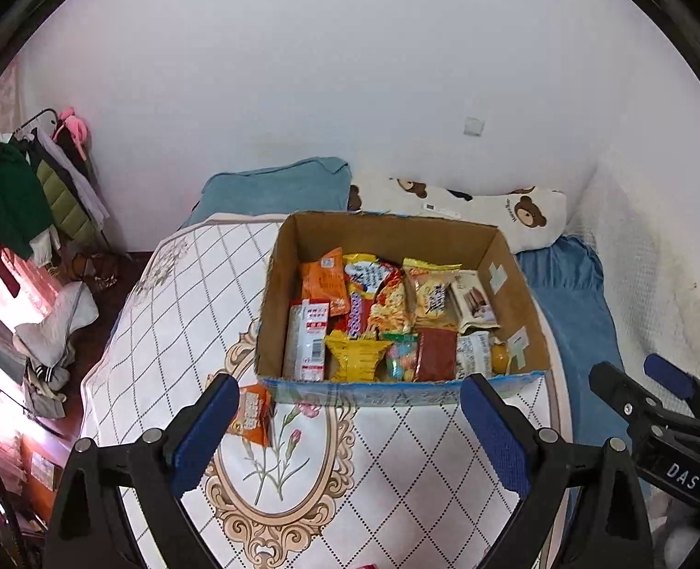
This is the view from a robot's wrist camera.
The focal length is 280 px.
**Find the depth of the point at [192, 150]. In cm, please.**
Close to 116.7 cm.

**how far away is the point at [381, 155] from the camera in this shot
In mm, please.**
It's roughly 1179 mm from the lens.

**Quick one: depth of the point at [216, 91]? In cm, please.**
About 94.6 cm.

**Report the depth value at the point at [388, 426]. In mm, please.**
Somewhere near 332 mm.

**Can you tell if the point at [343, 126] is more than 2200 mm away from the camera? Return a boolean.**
False

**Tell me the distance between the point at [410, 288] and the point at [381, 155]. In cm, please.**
Best guess: 94.1 cm.

